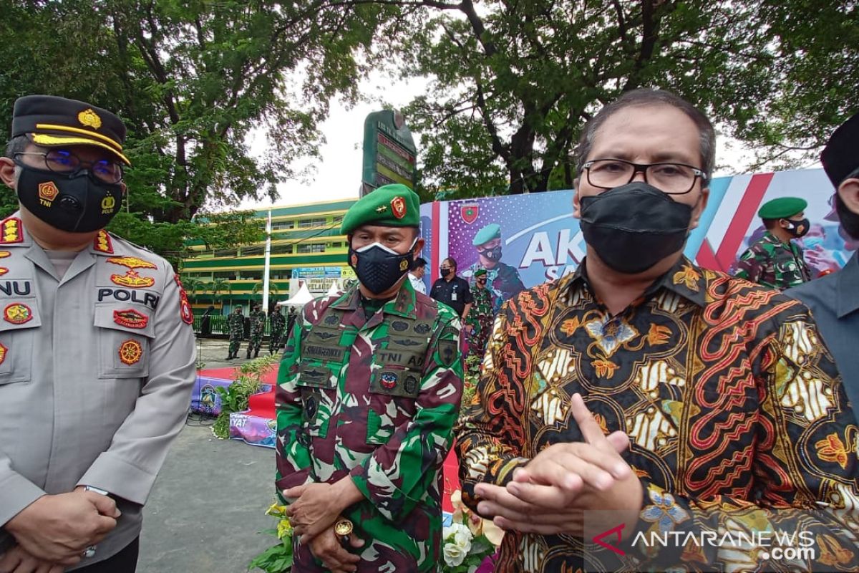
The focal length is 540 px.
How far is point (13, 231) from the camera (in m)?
0.877
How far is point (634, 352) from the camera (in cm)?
61.9
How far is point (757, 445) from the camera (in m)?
0.560
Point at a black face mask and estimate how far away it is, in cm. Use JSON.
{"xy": [634, 226], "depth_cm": 60.9}
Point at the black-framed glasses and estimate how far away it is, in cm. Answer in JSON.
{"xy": [651, 172], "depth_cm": 63.4}
